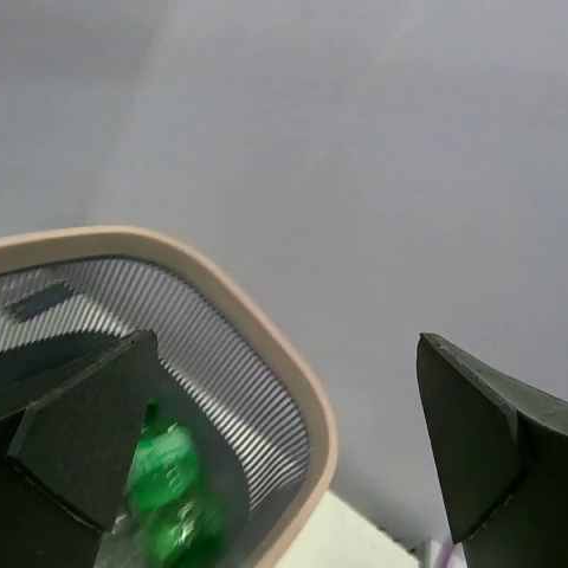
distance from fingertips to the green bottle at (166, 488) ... 33 cm.
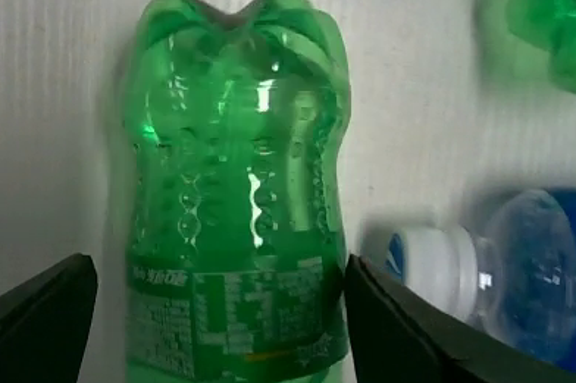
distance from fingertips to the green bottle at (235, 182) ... 3 cm.
